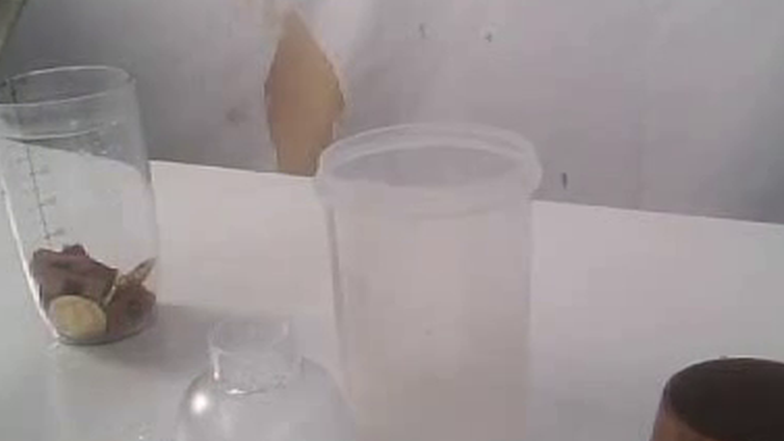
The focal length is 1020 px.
In this image, is the object located at x=75, y=202 narrower than 10 centimetres? Answer yes or no.
yes
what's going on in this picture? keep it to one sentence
a few clear and cloudy containers stand on a white surface in front of a pale wall, with some brown pieces inside the left one and part of a dark brown object at the lower right.
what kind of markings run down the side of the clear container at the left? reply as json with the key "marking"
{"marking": "graduation lines"}
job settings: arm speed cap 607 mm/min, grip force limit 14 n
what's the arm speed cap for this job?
the arm speed cap is 607 mm/min.
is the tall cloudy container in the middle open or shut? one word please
open
